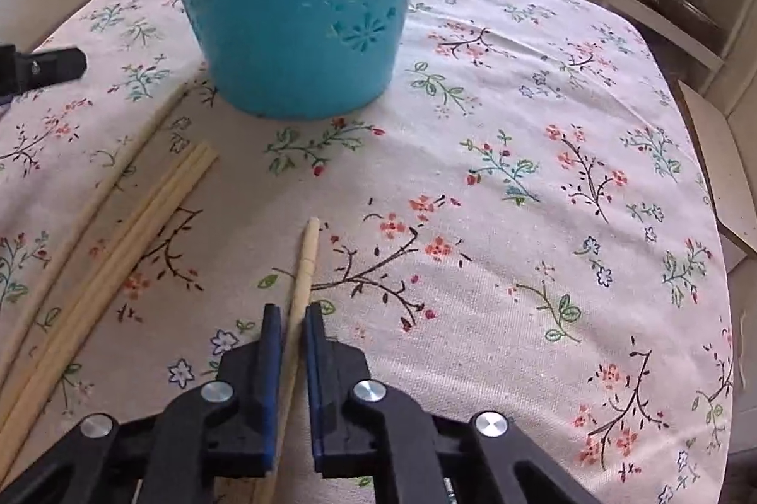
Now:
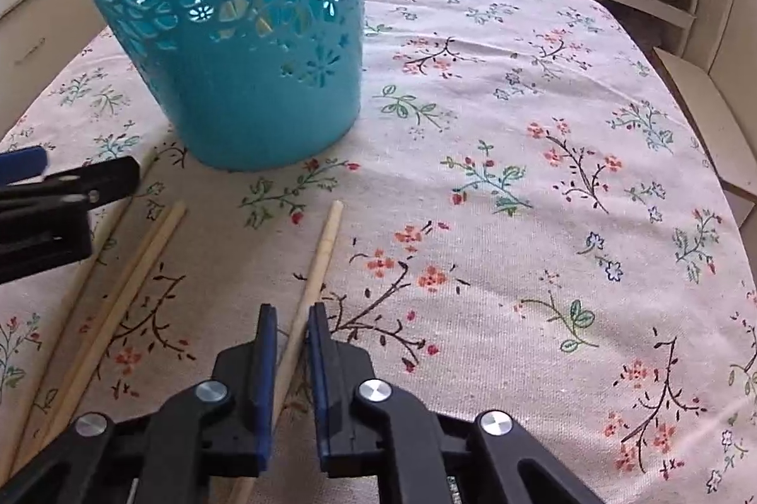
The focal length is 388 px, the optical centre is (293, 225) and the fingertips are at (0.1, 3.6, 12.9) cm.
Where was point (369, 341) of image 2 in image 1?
[372, 296]
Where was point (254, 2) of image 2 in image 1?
out of view
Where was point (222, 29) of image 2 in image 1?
out of view
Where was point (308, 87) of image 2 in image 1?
[350, 50]
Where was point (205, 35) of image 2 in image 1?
out of view
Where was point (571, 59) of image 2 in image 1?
[598, 73]
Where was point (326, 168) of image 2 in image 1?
[352, 129]
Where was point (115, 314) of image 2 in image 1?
[128, 242]
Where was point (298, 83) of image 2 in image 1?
[341, 44]
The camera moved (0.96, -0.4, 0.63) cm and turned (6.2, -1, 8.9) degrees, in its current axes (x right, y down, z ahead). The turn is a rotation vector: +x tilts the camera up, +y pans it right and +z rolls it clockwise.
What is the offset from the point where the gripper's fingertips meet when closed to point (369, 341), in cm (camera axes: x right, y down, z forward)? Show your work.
Match in image 1: (372, 296)
Lens distortion: small
Without the rotation = (372, 296) rotated by (-6.2, 1, -8.9) degrees = (395, 326)
Shift in x = 395 − 369 = 26 px
Pixels from centre = 395 − 293 = 102 px
Depth = (focal length × move right − pixels from centre × move ahead) / shift = (388 × 0.96 − 102 × 0.63) / 26 = (372.48 − 64.26) / 26 = 308.22 / 26 = 11.9 cm
Right of the camera ≈ 2.4 cm
Down from the camera ≈ 3.7 cm
Offset = (right, down, depth) − fingertips = (2.4, 3.7, 11.9) − (0.1, 3.6, 12.9) = (2.3, 0.1, -1.0) cm
Between the fingers? maybe
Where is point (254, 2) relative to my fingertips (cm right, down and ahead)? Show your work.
Match in image 1: out of view, so can't triangulate
Depth by eye ≈ 11.0 cm
Right of the camera ≈ -1.3 cm
Down from the camera ≈ -7.2 cm
Offset = (right, down, depth) − fingertips = (-1.3, -7.2, 11.0) − (0.1, 3.6, 12.9) = (-1.4, -10.8, -1.9) cm
Between the fingers? no
